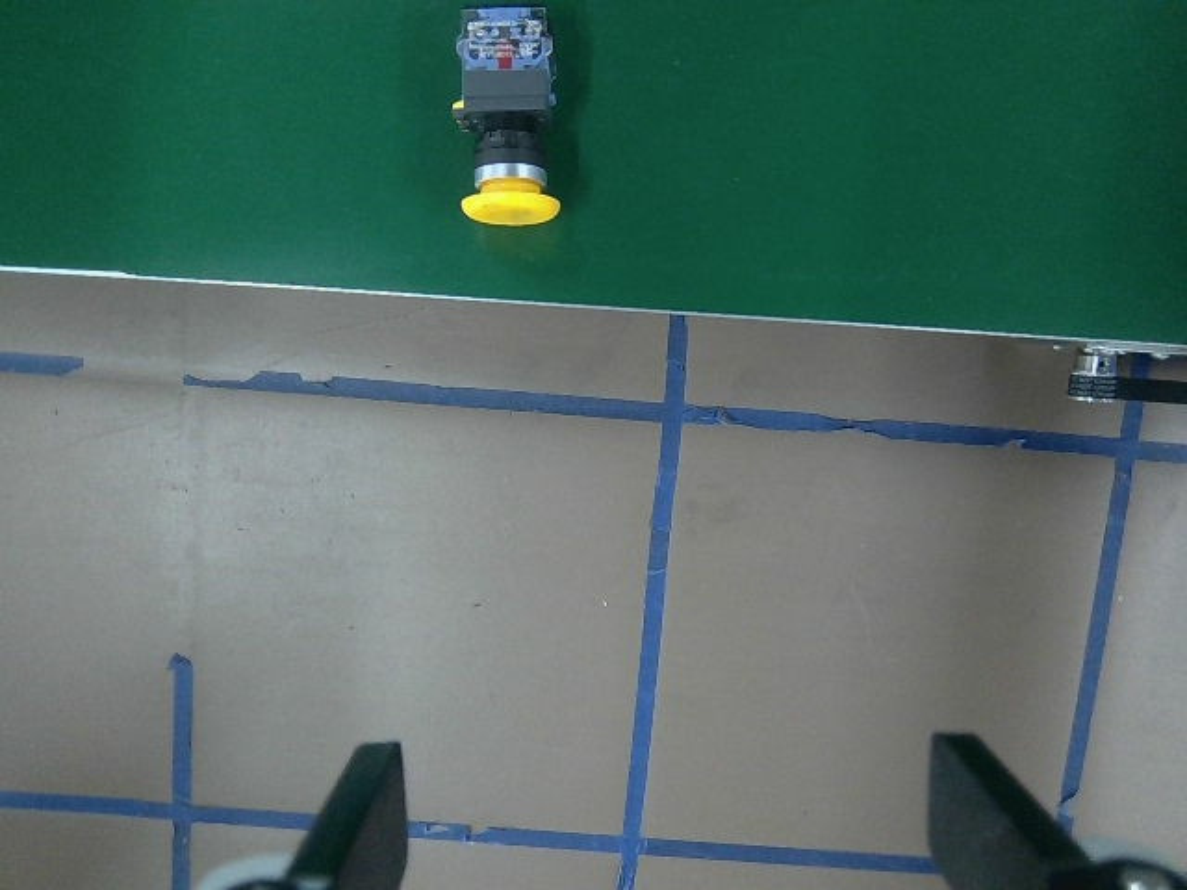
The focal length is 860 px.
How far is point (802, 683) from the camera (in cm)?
46.2
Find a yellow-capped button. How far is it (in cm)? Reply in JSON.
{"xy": [505, 203], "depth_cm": 33.6}
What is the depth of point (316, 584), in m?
0.453
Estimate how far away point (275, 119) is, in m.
0.354
